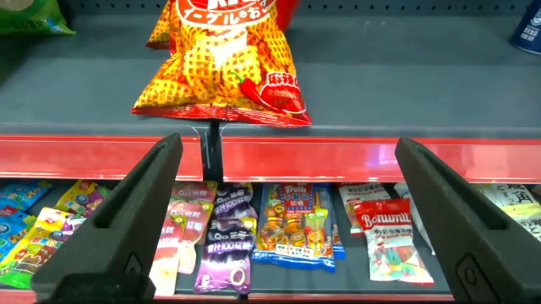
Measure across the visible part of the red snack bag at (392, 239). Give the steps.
Actual size ≈ 17.3 cm
Edges: (383, 200), (402, 280)
Size in the image = √((402 − 383)² + (280 − 200)²) = 82 px
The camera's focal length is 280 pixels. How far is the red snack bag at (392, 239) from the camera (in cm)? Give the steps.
Distance from the camera = focal length × actual size ÷ size in the image = 280 × 17.3 ÷ 82 = 59.1 cm
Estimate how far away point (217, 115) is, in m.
0.223
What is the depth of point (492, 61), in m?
0.337
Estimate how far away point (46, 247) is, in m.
0.534
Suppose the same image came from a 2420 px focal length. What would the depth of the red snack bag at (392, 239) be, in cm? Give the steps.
Distance from the camera = focal length × actual size ÷ size in the image = 2420 × 17.3 ÷ 82 = 510.6 cm
